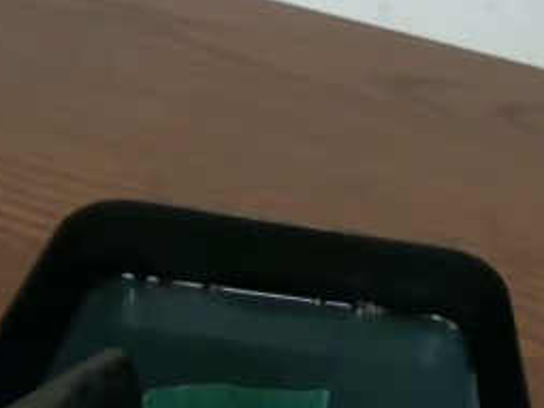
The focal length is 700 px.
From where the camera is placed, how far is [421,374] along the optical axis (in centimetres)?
30.3

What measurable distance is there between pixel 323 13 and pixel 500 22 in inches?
6.13

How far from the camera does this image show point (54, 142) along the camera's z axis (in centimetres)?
41.7

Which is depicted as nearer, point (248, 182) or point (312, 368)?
point (312, 368)

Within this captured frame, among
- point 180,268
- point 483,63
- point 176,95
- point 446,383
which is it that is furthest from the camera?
point 483,63

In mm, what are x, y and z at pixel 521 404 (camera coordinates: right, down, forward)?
(94, 76, 255)

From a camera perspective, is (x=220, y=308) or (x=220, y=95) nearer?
(x=220, y=308)

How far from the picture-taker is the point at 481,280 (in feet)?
0.988

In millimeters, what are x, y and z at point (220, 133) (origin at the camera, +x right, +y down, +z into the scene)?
(-30, -44, 441)

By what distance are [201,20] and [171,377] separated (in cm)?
34.6

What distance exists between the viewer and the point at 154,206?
31.4cm

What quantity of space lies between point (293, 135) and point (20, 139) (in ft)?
0.504

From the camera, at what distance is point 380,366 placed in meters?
0.305

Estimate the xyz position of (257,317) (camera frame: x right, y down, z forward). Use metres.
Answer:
(-0.005, 0.050, 0.321)

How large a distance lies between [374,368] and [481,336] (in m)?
0.051

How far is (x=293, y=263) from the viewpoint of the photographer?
319mm

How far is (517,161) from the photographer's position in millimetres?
455

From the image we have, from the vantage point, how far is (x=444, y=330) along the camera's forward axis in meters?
0.321

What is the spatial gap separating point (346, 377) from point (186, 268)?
0.086 m

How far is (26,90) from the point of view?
455 mm

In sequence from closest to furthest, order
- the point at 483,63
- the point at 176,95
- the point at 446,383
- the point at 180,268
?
the point at 446,383, the point at 180,268, the point at 176,95, the point at 483,63

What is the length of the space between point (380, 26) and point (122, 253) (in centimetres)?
36.7
